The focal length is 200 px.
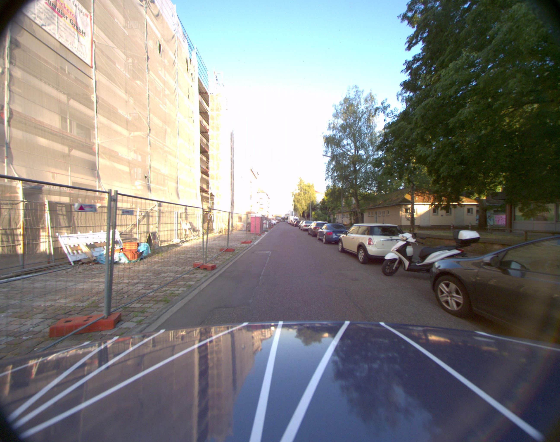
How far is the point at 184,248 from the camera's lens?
11116 millimetres

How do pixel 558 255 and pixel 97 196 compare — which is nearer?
pixel 558 255

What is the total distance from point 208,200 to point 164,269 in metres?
17.6

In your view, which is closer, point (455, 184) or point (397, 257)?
point (397, 257)

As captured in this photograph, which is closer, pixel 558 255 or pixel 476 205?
pixel 558 255

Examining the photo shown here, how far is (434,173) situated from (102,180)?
15.2 m

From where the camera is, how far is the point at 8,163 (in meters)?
6.32

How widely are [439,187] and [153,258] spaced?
14354mm

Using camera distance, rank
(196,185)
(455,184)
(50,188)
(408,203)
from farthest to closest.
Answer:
(408,203), (196,185), (455,184), (50,188)

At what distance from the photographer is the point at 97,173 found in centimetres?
940

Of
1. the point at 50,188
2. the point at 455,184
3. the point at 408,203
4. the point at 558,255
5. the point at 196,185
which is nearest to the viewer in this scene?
the point at 558,255

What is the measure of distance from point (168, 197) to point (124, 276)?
10.6 metres

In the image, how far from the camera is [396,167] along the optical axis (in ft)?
29.2

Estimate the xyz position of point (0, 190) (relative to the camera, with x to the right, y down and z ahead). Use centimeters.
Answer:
(-709, -82, 497)

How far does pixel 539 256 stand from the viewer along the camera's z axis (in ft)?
7.20

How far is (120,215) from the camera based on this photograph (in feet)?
35.0

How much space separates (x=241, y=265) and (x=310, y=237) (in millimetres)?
11130

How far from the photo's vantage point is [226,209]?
2150 centimetres

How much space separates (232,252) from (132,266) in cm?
398

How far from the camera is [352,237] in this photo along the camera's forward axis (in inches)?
322

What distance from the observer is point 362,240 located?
22.7 feet

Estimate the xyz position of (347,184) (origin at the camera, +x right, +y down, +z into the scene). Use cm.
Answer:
(703, -409, 2083)

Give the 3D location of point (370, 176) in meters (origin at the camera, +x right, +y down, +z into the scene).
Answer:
(8.70, -4.55, 19.11)
